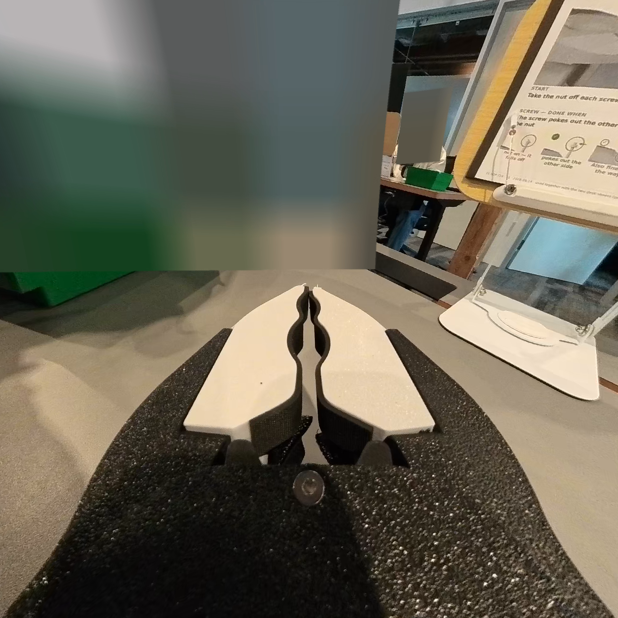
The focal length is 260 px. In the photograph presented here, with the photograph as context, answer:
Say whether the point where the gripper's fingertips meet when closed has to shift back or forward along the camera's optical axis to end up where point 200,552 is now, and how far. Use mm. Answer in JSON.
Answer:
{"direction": "back", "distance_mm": 102}

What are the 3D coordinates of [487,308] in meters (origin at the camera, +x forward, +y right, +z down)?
(0.398, 0.275, -0.001)

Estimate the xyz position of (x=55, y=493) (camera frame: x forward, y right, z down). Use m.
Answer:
(0.130, -0.128, 0.093)

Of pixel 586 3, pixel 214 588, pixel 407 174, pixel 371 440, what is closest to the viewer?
pixel 214 588

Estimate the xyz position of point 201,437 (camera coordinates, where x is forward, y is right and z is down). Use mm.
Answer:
(61, -25, 30)

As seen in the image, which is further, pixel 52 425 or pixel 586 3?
pixel 586 3

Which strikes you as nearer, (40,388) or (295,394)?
(295,394)

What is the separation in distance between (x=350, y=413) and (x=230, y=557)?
0.036m

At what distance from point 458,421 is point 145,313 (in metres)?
0.284

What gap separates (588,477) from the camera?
0.623ft

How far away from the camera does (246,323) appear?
98 mm

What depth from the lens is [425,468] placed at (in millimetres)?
55

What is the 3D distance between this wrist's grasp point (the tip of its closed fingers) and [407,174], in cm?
189.6

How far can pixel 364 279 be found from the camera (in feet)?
1.414

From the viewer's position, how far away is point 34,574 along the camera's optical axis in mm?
107

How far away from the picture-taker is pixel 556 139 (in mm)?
290

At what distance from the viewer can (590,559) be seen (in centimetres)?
14.6

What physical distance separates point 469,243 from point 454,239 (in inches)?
59.28

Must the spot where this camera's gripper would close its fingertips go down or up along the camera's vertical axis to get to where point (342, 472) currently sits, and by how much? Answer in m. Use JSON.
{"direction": "down", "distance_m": 0.042}

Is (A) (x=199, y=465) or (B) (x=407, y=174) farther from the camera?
(B) (x=407, y=174)

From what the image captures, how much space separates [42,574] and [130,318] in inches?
9.78

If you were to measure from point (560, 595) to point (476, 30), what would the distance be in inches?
192.28

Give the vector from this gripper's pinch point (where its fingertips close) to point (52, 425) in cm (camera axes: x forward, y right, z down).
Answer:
(1.4, -15.6, 8.0)

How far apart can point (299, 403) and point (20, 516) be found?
6.20 inches

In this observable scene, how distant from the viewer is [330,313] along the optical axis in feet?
0.340

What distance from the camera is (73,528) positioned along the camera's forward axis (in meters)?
0.047

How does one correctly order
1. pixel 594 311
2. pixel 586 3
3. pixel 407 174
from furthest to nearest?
1. pixel 594 311
2. pixel 407 174
3. pixel 586 3
